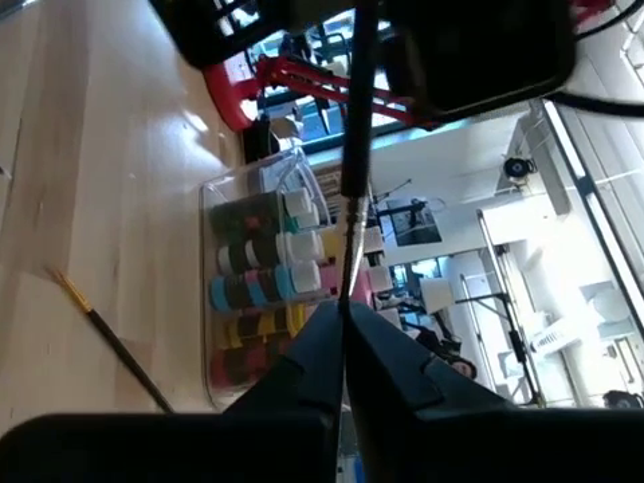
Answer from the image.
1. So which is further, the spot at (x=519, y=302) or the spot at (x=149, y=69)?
The spot at (x=519, y=302)
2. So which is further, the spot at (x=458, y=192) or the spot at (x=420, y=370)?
The spot at (x=458, y=192)
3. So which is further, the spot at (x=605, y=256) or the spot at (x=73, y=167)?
The spot at (x=605, y=256)
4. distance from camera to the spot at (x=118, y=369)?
About 25.4 cm
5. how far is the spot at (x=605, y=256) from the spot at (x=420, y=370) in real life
About 324.2 cm
